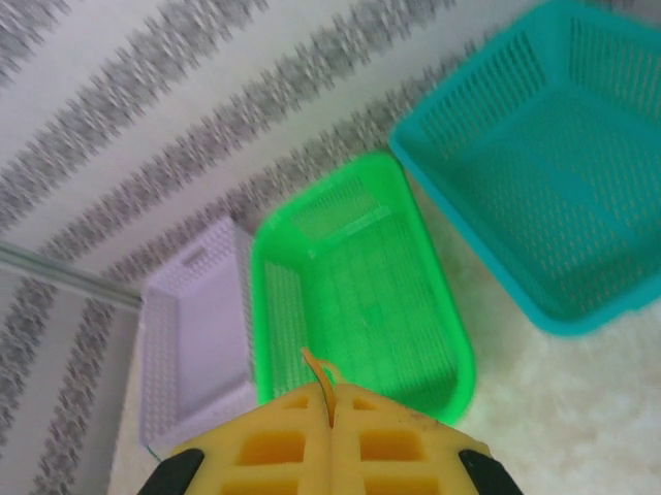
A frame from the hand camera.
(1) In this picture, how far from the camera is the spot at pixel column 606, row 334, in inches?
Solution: approx. 15.7 inches
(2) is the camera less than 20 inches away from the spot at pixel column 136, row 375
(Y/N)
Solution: N
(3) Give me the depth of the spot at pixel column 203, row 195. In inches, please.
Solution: approx. 28.9 inches
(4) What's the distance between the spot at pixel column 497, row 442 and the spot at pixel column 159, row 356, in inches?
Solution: approx. 23.3 inches
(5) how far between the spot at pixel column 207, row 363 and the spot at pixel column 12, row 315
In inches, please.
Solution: approx. 16.3 inches
